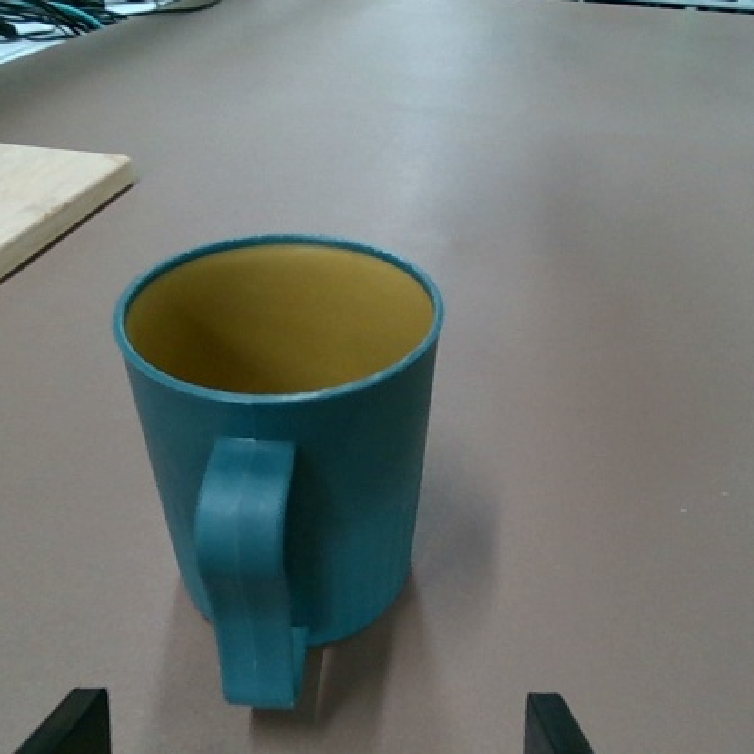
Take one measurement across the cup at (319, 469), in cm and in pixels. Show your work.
Physical span ≈ 11.7 cm
Edge pixels: (256, 237), (363, 628)
Span in the image = √((363 - 256)² + (628 - 237)²) = 405 px
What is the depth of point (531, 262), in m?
0.41
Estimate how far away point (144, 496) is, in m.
0.25
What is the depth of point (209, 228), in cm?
43.1
